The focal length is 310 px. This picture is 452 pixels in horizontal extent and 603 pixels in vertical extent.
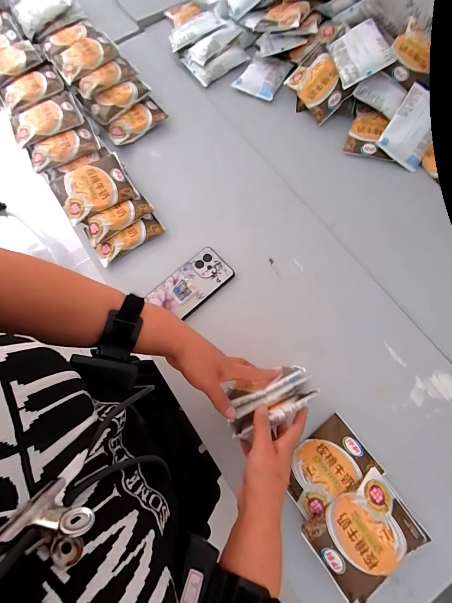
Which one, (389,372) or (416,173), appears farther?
(416,173)

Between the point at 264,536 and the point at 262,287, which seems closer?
the point at 264,536

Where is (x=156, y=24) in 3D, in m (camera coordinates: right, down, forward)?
(-0.171, -0.677, 0.748)

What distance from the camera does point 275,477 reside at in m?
0.335

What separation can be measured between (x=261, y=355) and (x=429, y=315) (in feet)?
1.023

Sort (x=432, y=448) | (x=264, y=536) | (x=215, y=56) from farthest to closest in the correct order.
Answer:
(x=215, y=56) → (x=432, y=448) → (x=264, y=536)

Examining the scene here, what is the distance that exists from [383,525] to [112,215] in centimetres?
62.9

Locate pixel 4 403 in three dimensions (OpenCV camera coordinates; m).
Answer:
(-0.120, 0.055, 0.165)

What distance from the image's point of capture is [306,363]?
496 mm

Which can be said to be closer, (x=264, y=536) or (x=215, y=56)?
(x=264, y=536)

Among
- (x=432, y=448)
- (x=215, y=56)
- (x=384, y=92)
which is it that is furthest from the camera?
(x=215, y=56)

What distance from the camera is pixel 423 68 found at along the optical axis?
22.52 inches

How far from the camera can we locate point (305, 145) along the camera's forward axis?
631 mm

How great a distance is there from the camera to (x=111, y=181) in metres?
0.549

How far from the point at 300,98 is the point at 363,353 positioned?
0.533 metres

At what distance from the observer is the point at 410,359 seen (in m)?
0.502

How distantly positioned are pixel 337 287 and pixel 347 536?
366mm

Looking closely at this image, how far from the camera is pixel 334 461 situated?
441 mm

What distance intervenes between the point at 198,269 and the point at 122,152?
0.323 meters

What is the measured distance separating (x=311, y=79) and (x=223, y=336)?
0.539m

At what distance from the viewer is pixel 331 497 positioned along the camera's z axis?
422mm

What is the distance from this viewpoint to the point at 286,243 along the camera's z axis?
571 mm

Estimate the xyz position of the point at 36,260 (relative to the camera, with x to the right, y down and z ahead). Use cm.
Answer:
(-19.4, -4.2, 31.3)
